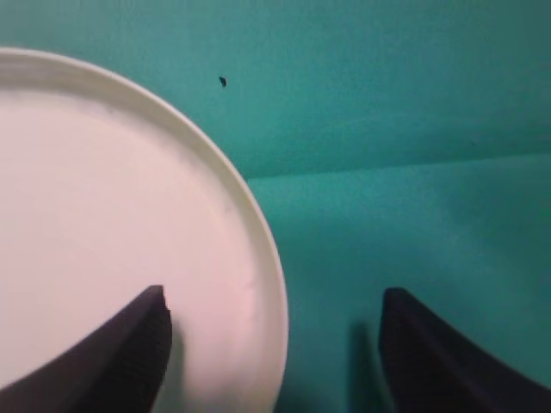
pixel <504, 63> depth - 20cm.
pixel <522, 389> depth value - 7cm.
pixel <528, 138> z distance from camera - 20cm.
